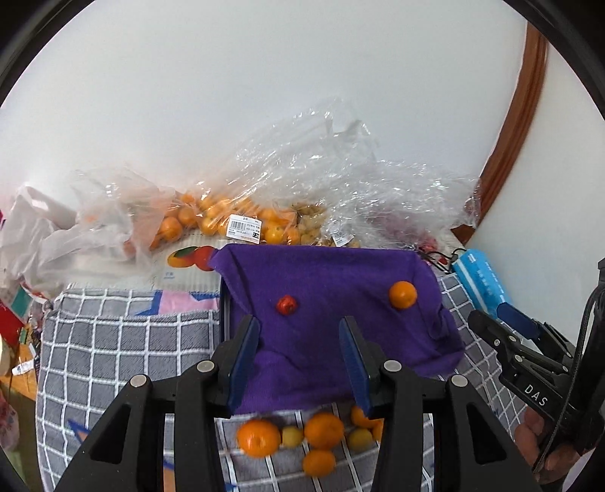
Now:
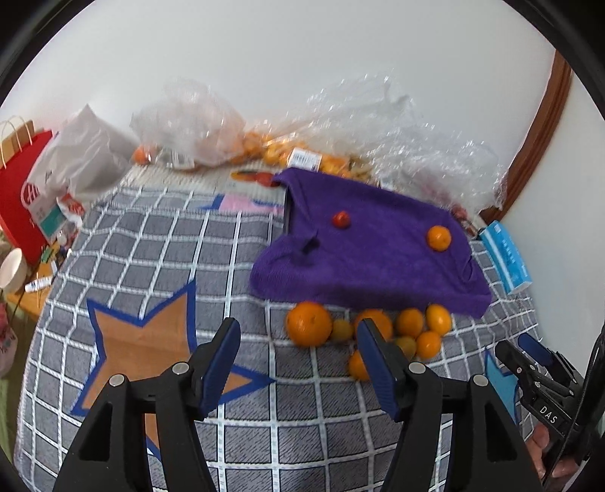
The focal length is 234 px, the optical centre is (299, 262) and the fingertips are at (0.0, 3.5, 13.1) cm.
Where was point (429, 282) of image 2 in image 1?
[394, 351]
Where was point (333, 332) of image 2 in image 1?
[284, 441]
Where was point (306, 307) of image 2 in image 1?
[252, 426]
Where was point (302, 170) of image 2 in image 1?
[241, 243]
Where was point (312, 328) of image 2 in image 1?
[260, 447]
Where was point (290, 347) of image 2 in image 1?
[246, 454]
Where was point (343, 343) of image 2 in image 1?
[295, 446]
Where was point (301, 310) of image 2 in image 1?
[248, 429]
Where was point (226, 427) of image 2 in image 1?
out of view
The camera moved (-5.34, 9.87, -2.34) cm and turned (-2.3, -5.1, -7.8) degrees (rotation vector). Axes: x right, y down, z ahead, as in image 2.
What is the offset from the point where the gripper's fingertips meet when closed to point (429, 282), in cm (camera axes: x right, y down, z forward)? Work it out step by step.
Match in image 1: (394, 351)
Lens distortion: too large to triangulate
Depth: about 29.4 cm
Right of the camera: about 18.6 cm
Down from the camera: about 2.8 cm
Offset = (right, down, depth) - fingertips = (18.6, 2.8, 29.4) - (0.0, 3.5, 13.1) = (18.6, -0.7, 16.3) cm
Would closing now pinch that exact spot? no
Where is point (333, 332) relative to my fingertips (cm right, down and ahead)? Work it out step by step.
Match in image 1: (284, 441)
Lens distortion: too large to triangulate
Depth: about 20.9 cm
Right of the camera: about 3.2 cm
Down from the camera: about 6.4 cm
Offset = (right, down, depth) - fingertips = (3.2, 6.4, 20.9) - (0.0, 3.5, 13.1) = (3.2, 2.9, 7.8) cm
Would closing now pinch that exact spot? no
